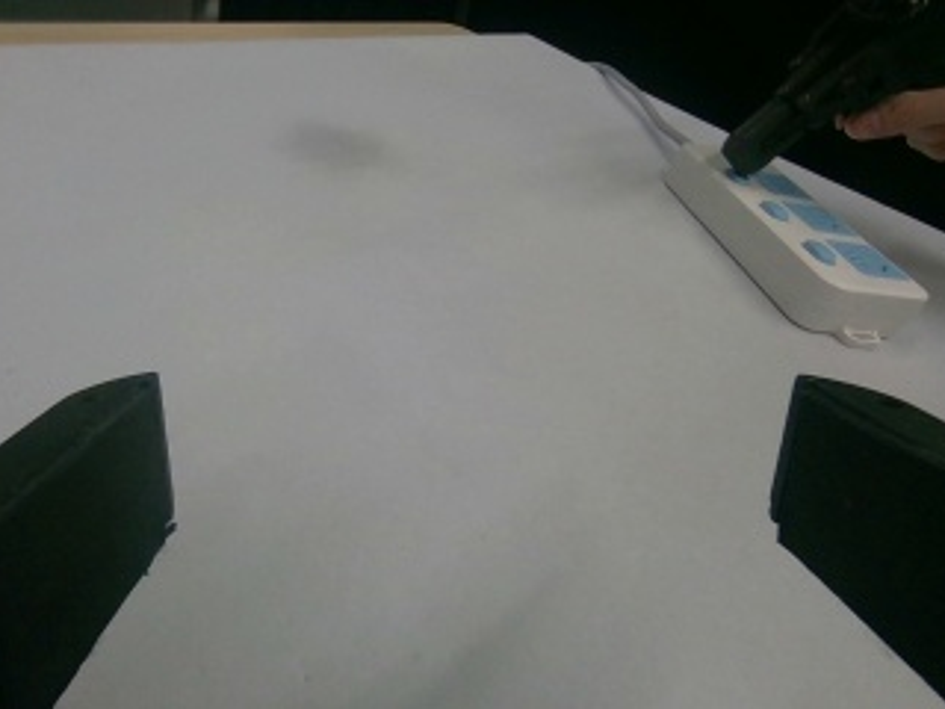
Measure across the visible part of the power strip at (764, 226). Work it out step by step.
Physical span ≈ 16.5 cm
Edges: (679, 155), (890, 331)
Span in the image = √((890 − 679)² + (331 − 155)²) = 275 px
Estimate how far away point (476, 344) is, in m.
0.257
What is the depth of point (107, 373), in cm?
20.2
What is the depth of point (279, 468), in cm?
19.1
